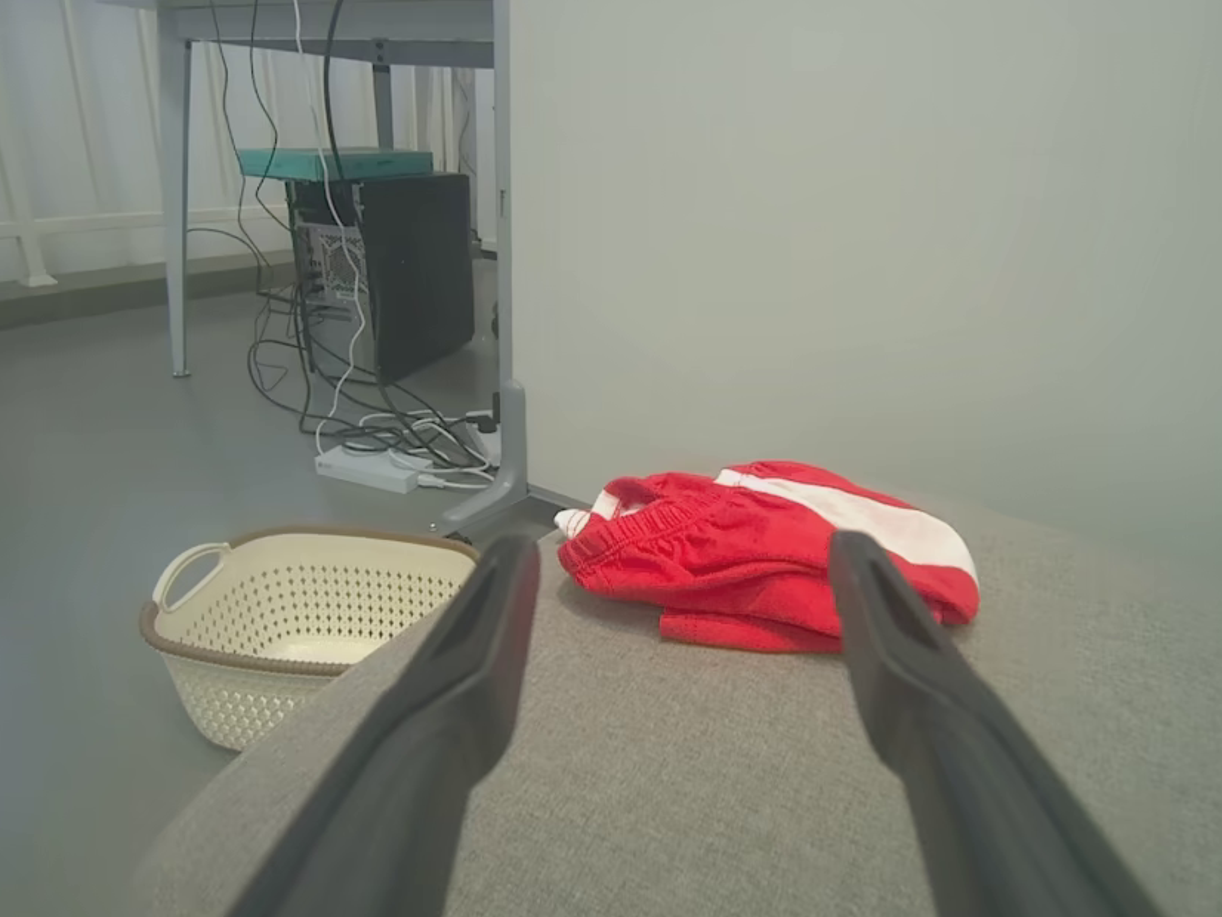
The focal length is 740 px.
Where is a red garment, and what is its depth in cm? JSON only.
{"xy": [687, 542], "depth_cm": 35.6}
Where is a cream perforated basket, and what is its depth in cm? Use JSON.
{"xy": [305, 598], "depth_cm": 85.9}
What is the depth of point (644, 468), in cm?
100.5
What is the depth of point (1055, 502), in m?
0.767
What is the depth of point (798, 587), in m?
0.332
